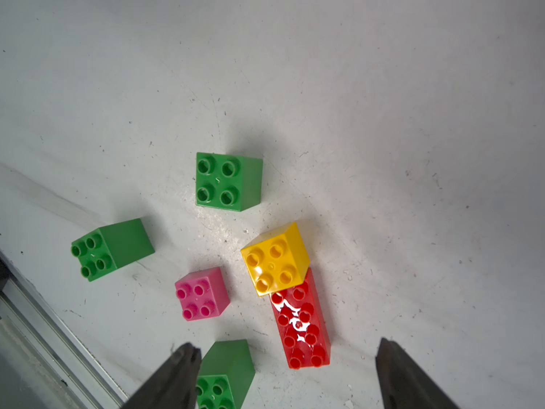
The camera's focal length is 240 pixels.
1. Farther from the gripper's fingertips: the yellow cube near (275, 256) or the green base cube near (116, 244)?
The green base cube.
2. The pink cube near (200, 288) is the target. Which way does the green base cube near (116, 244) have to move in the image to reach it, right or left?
Right.
